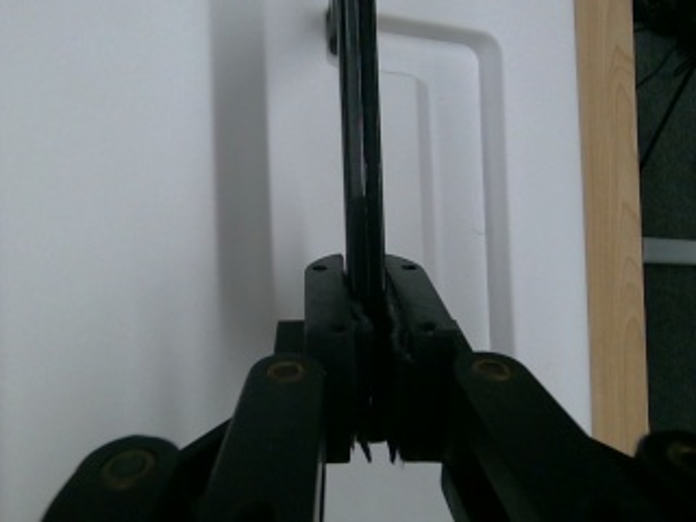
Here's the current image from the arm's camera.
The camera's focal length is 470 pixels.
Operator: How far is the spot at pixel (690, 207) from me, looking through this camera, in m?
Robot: 1.330 metres
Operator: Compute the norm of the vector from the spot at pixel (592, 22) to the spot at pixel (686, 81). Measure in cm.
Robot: 124.1 centimetres
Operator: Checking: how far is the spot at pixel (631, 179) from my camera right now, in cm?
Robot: 37.8 centimetres
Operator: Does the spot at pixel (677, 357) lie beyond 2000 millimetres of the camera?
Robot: no
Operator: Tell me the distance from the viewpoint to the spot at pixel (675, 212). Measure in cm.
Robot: 130.7 centimetres
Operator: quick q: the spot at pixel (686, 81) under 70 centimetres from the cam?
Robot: no
